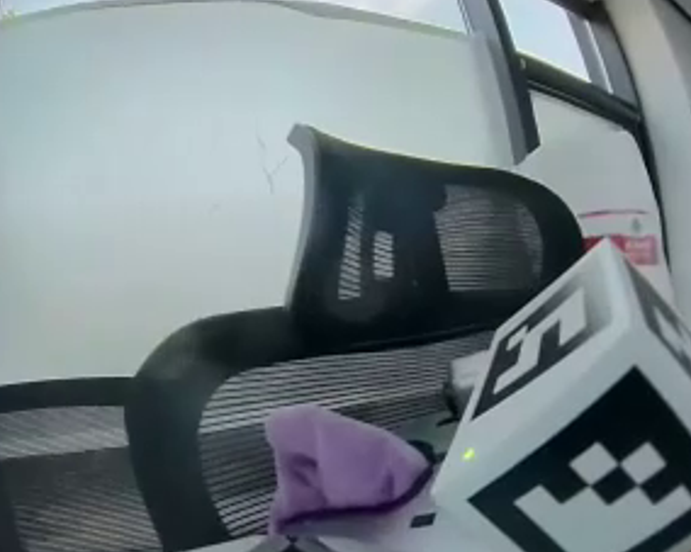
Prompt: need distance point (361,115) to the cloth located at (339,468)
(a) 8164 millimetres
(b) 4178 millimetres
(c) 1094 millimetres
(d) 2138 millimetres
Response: c

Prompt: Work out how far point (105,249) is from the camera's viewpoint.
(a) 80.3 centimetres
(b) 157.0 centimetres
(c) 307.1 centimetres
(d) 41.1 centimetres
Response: a

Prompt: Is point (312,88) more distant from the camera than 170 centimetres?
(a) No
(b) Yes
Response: a

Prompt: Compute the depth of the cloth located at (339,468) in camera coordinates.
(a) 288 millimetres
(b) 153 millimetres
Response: b

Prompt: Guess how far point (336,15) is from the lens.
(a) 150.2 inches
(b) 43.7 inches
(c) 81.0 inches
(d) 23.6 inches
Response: b

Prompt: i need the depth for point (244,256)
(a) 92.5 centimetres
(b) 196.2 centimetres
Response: a

